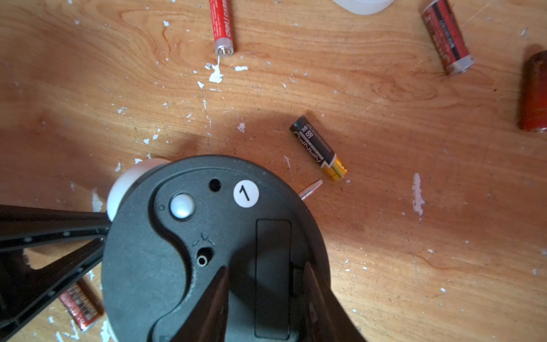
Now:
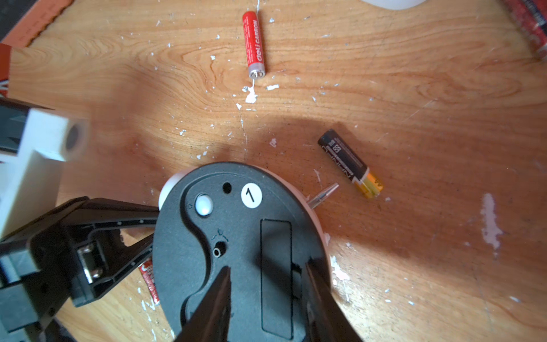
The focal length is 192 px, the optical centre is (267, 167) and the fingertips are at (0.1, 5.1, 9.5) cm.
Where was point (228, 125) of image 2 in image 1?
[187, 106]
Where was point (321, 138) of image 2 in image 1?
[293, 124]
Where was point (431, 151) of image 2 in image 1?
[380, 139]
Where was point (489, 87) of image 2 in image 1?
[418, 90]
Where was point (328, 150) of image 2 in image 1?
[300, 136]
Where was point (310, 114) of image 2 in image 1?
[281, 101]
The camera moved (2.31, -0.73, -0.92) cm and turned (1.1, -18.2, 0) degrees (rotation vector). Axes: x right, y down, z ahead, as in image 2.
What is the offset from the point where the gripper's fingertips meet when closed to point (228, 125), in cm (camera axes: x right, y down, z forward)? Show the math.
Match in image 1: (187, 106)
Lens distortion: small
With the camera's turn undone = (187, 106) rotated by (-1.1, 18.2, 0) degrees = (252, 114)
Parallax in x = 252 − 228 = 24 px
Pixels from centre = 252 − 267 = -15 px
Depth = (focal length × move right − pixels from centre × move ahead) ÷ parallax = (192 × 2.31 − (-15) × (-0.92)) ÷ 24 = (443.52 − 13.8) ÷ 24 = 429.72 ÷ 24 = 17.9 cm
Right of the camera ≈ -3.6 cm
Down from the camera ≈ -3.6 cm
From the fingertips = (right, down, depth) − fingertips = (-3.6, -3.6, 17.9) − (0.1, 5.1, 9.5) = (-3.7, -8.7, 8.4) cm
Is that point where the fingertips would close? no
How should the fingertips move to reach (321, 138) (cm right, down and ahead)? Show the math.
Match in image 1: (293, 124)
Lens distortion: small
With the camera's turn undone = (293, 124) rotated by (-1.1, 18.2, 0) degrees = (360, 124)
Parallax in x = 360 − 321 = 39 px
Pixels from centre = 360 − 267 = 93 px
Depth = (focal length × move right − pixels from centre × move ahead) ÷ parallax = (192 × 2.31 − 93 × (-0.92)) ÷ 39 = (443.52 − (-85.56)) ÷ 39 = 529.08 ÷ 39 = 13.6 cm
Right of the camera ≈ 3.8 cm
Down from the camera ≈ -1.9 cm
From the fingertips = (right, down, depth) − fingertips = (3.8, -1.9, 13.6) − (0.1, 5.1, 9.5) = (3.7, -7.0, 4.1) cm
Is that point where the fingertips would close? no
